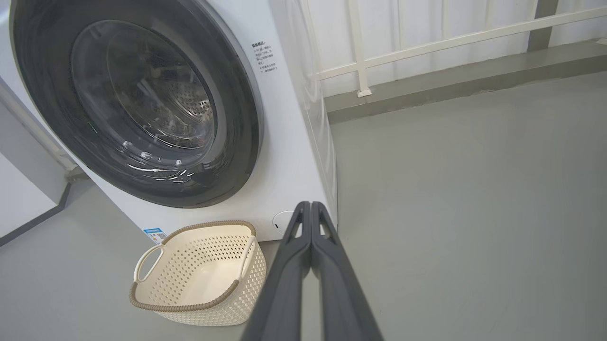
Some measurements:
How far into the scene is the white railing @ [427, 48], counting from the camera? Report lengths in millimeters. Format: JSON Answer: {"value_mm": 1081}
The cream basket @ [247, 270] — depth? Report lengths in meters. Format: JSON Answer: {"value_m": 0.467}
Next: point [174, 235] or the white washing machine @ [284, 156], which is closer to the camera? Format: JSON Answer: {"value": "white washing machine @ [284, 156]"}
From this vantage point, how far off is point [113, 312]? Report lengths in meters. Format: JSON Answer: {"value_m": 0.628}
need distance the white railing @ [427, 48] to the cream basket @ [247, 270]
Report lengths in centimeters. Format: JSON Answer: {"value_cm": 120.4}
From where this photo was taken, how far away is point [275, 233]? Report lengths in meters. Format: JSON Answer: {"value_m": 0.631}
